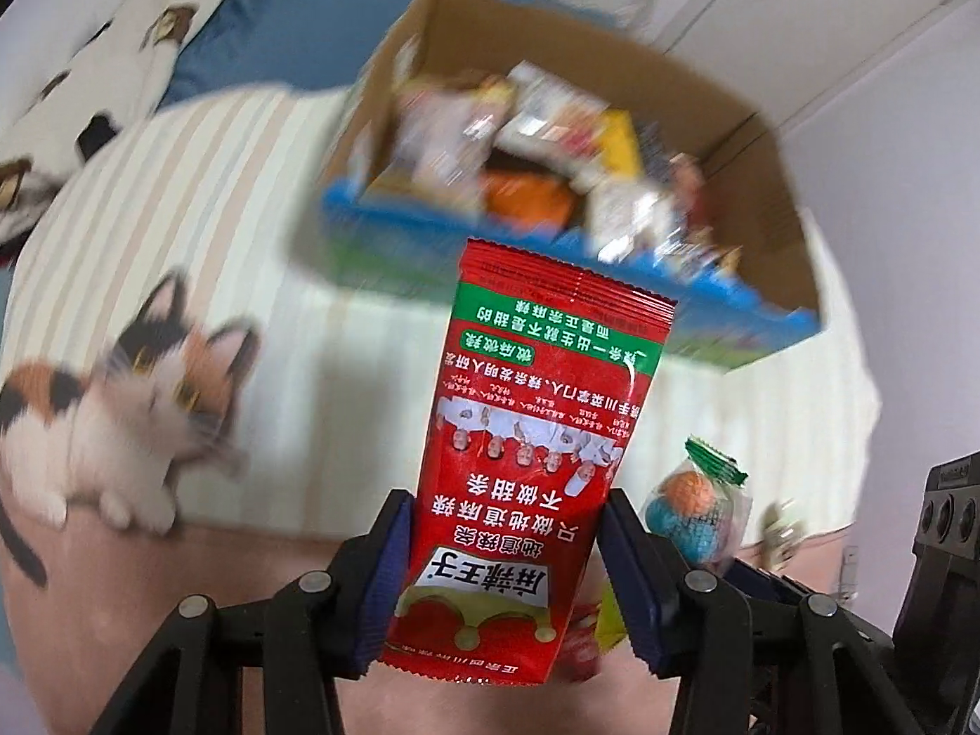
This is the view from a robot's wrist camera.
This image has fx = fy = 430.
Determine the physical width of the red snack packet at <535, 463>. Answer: Approximately 46 millimeters
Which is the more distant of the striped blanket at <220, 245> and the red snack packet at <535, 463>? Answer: The striped blanket
